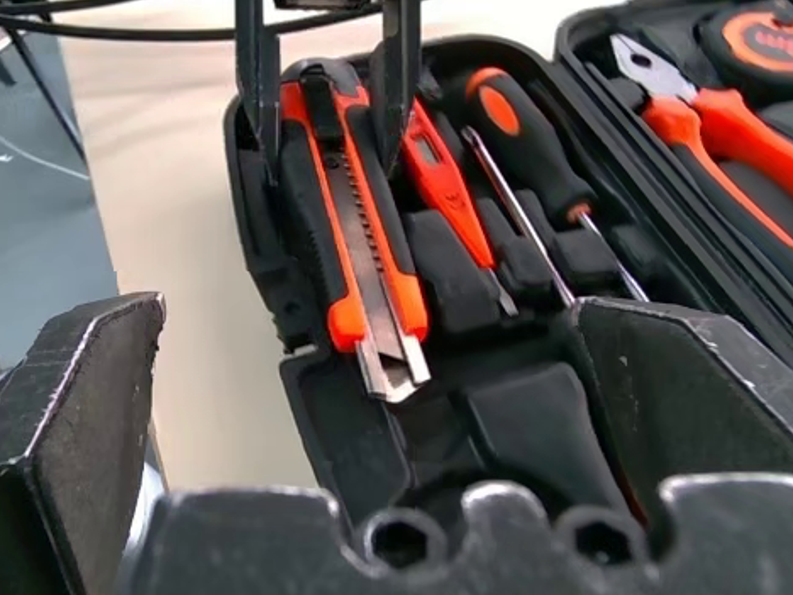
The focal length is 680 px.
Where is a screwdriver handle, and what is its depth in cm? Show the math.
Location: (515, 129)
Edge pixels: (498, 165), (553, 128)
Span in the image = √((553 - 498)² + (165 - 128)²) = 66 px
Actual span ≈ 2.5 cm
Distance = focal length · actual span / span in the image = 680 · 2.5 / 66 = 25.8 cm
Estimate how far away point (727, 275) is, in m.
0.214
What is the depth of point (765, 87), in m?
0.273
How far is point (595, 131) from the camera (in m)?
0.256
